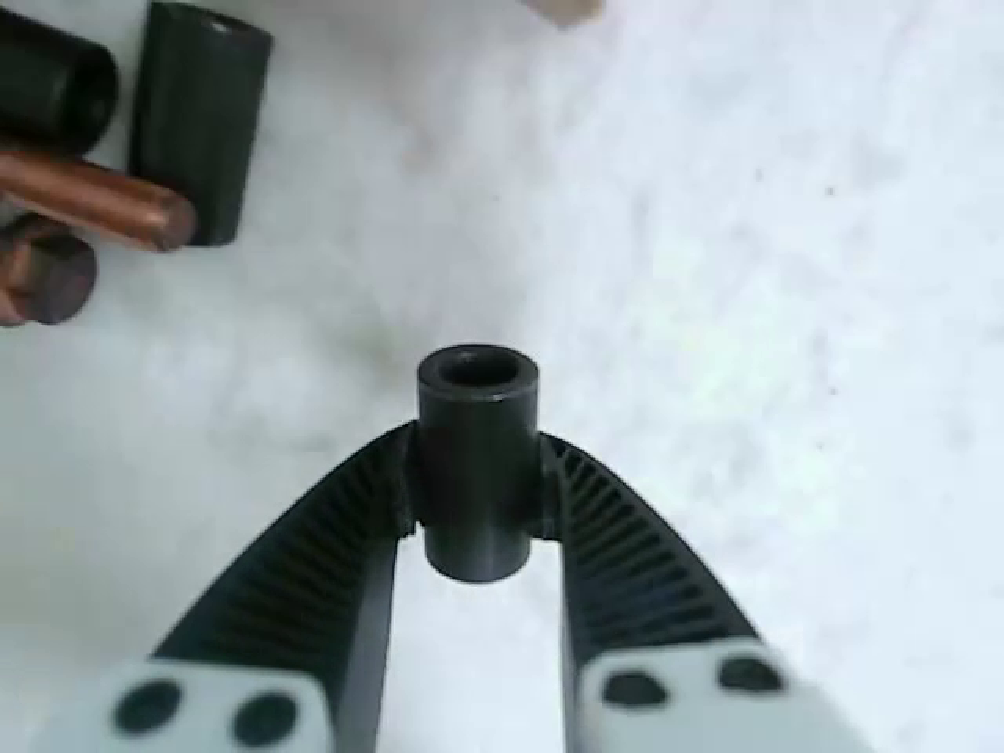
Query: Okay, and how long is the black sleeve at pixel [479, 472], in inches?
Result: 1.6 inches.
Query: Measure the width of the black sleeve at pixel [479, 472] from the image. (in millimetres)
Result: 22 millimetres.
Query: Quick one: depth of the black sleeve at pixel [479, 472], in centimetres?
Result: 11.3 centimetres.
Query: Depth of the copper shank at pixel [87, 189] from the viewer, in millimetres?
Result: 108 millimetres.
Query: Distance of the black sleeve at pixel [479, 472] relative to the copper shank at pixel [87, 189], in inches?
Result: 2.9 inches.
